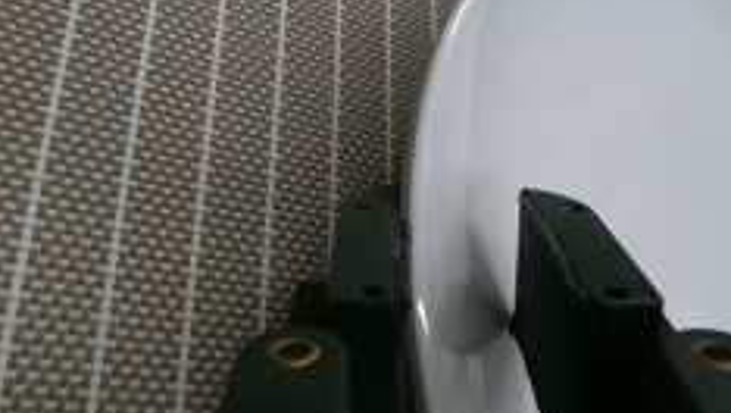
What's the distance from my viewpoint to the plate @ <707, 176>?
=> I'd estimate 17.9 centimetres.
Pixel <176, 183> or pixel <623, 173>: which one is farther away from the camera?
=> I think pixel <623, 173>.
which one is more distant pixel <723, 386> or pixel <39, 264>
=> Probably pixel <39, 264>.
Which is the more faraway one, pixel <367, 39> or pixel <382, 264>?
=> Pixel <367, 39> lies farther out.
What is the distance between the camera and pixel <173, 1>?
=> About 13.2 centimetres.
